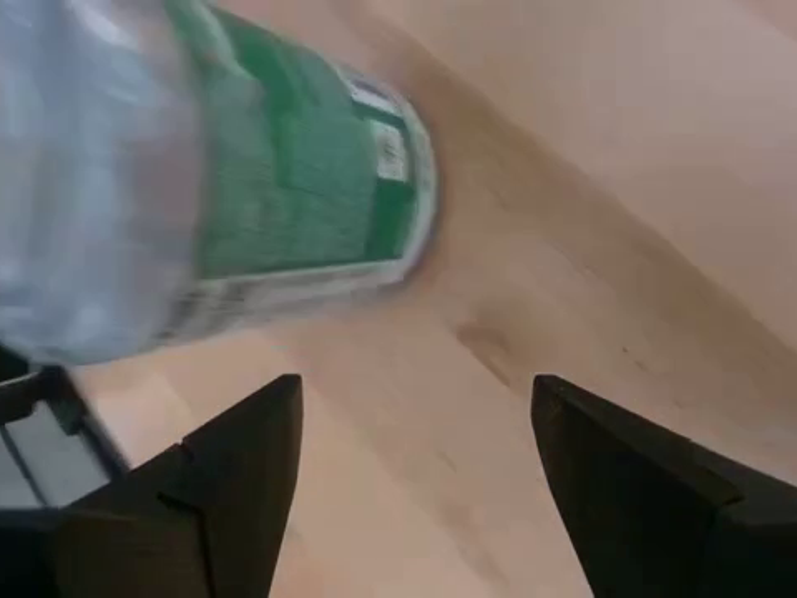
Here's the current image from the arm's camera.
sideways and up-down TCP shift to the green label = 0.8in left, 1.8in up
